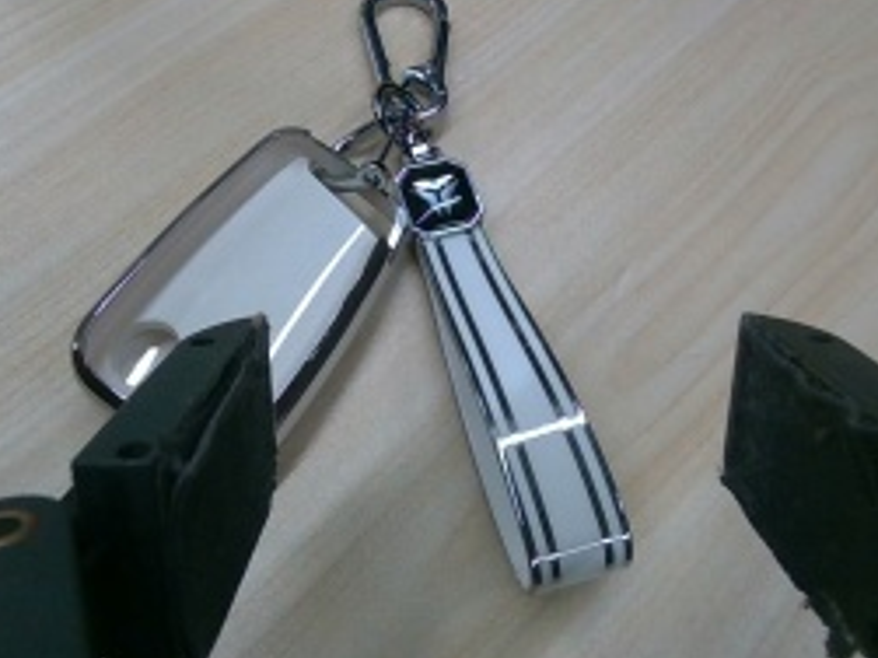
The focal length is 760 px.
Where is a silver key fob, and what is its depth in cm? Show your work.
Position in the image: (278, 250)
Endpoints: (161, 233), (336, 350)
Size in pixels = √((336 - 161)² + (350 - 233)²) = 211 px
Physical size ≈ 4.0 cm
Depth = focal length × physical size / size in pixels = 760 × 4.0 / 211 = 14.4 cm
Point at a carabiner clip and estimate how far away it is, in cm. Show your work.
Position in the image: (421, 82)
Endpoints: (369, 50), (445, 50)
Size in pixels = 445 - 369 = 76 px
Physical size ≈ 1.8 cm
Depth = focal length × physical size / size in pixels = 760 × 1.8 / 76 = 18.0 cm
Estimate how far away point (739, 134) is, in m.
0.181
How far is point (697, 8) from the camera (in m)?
0.199
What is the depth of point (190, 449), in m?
0.072
